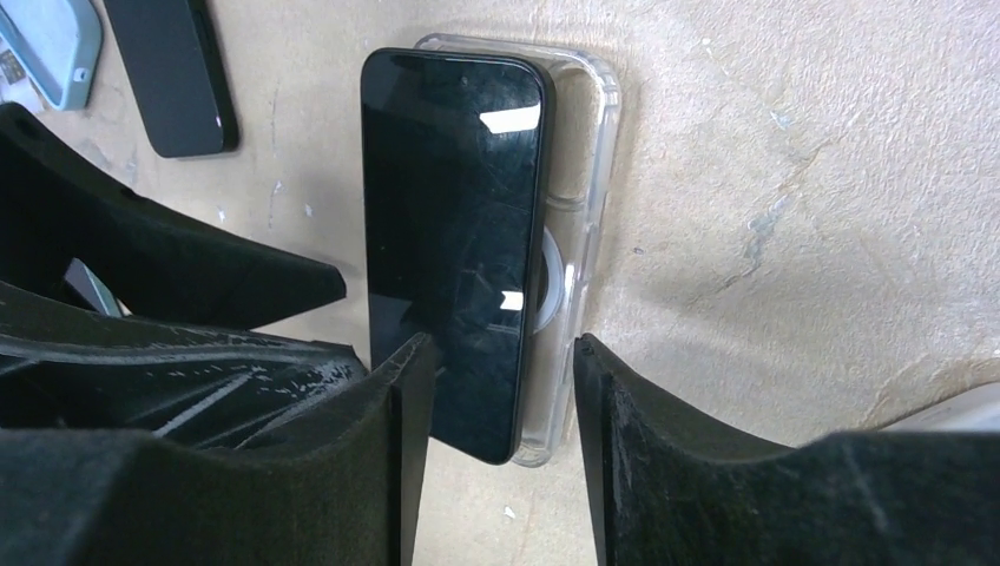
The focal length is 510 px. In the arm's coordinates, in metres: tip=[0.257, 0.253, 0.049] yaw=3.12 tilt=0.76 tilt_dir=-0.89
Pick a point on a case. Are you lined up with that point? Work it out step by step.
Case: at (589, 105)
Spot straight below the gripper: (563, 303)
Gap right in the image ~ 0.007 m
Gap up in the image ~ 0.065 m
Image right, in the arm's axes = (cos(yaw), sin(yaw)) = (cos(3.12), sin(3.12)) = (-1.000, 0.022)
Image up, in the arm's axes = (-sin(yaw), cos(yaw)) = (-0.022, -1.000)
Move = gap right * image right + gap up * image up = 0.007 * (-1.000, 0.022) + 0.065 * (-0.022, -1.000) = (-0.008, -0.065) m
Goal = tip + move = (0.257, 0.253) + (-0.008, -0.065) = (0.249, 0.188) m
Distance to move = sqrt((-0.008)**2 + (-0.065)**2) = 0.065 m
Lined up (within 0.02 m)? 0.065 >= 0.02, so no
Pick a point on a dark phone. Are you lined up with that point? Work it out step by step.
Dark phone: at (164, 32)
Spot straight below the gripper: (563, 303)
Gap right in the image ~ -0.197 m
Gap up in the image ~ 0.099 m
Image right, in the arm's axes = (cos(yaw), sin(yaw)) = (cos(3.12), sin(3.12)) = (-1.000, 0.022)
Image up, in the arm's axes = (-sin(yaw), cos(yaw)) = (-0.022, -1.000)
Move = gap right * image right + gap up * image up = -0.197 * (-1.000, 0.022) + 0.099 * (-0.022, -1.000) = (0.195, -0.103) m
Goal = tip + move = (0.257, 0.253) + (0.195, -0.103) = (0.452, 0.150) m
Distance to move = sqrt(0.195**2 + (-0.103)**2) = 0.221 m
Lined up (within 0.02 m)? 0.221 >= 0.02, so no
